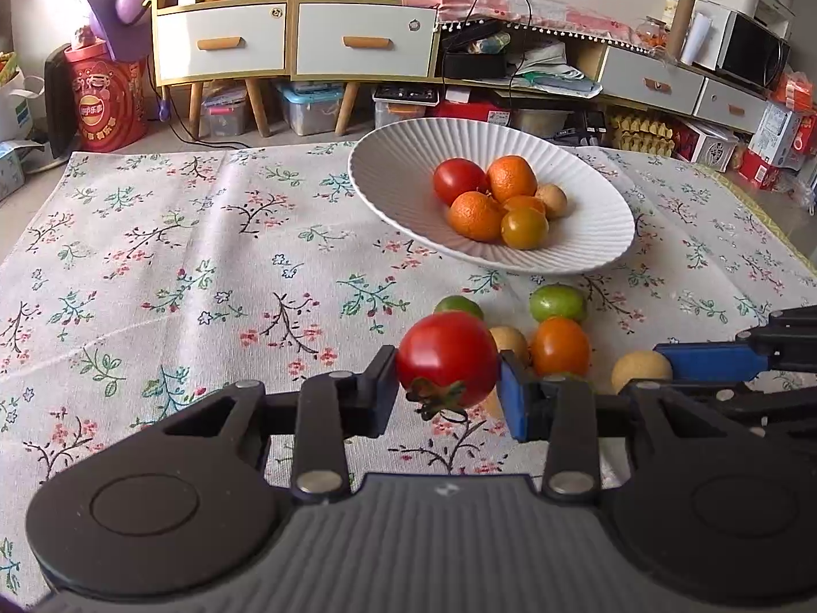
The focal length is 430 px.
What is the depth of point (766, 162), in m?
1.447
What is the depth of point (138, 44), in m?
0.848
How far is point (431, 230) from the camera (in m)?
0.266
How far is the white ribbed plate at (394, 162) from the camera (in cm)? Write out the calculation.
True size ≈ 20.4 cm
Edges: (352, 152), (632, 238)
Size in the image = √((632 − 352)² + (238 − 152)²) = 293 px
Distance from the camera = focal length × true size ÷ size in the image = 430 × 20.4 ÷ 293 = 29.9 cm
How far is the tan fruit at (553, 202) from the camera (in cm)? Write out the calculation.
True size ≈ 2.8 cm
Edges: (543, 185), (562, 216)
Size in the image = √((562 − 543)² + (216 − 185)²) = 36 px
Distance from the camera = focal length × true size ÷ size in the image = 430 × 2.8 ÷ 36 = 33.4 cm
